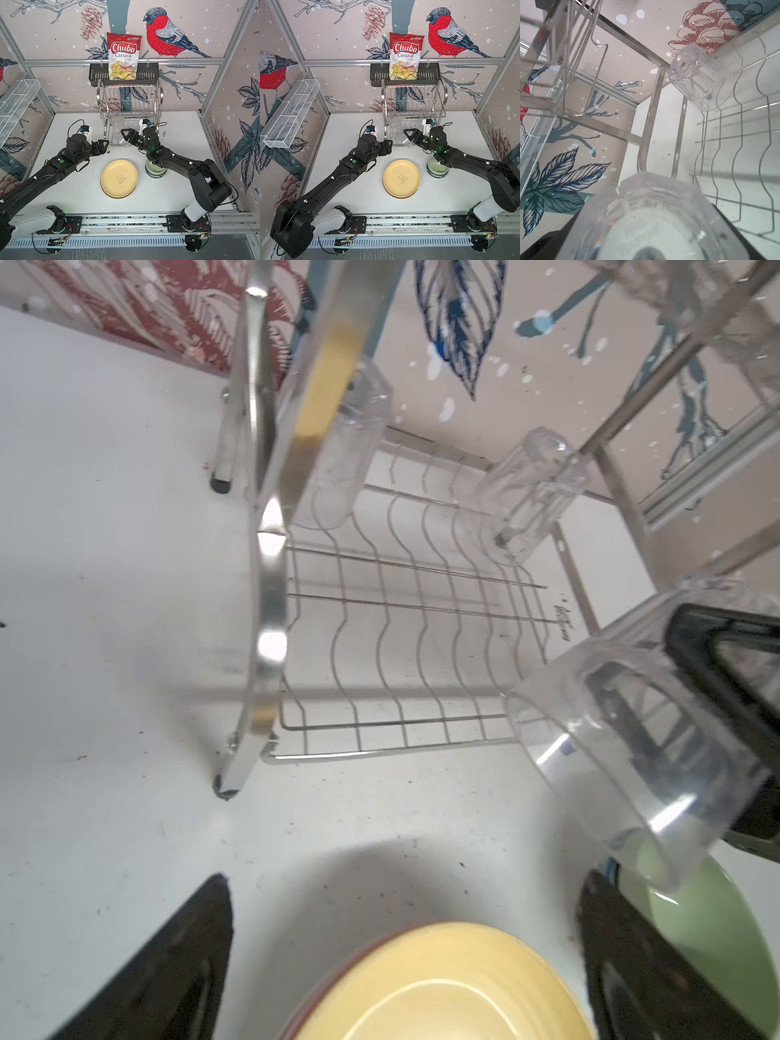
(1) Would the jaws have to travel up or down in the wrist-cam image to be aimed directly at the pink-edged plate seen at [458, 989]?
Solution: down
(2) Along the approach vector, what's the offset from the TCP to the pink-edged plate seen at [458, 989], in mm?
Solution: approximately 74 millimetres
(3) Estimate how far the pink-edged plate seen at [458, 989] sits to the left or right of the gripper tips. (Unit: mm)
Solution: right by 32 millimetres
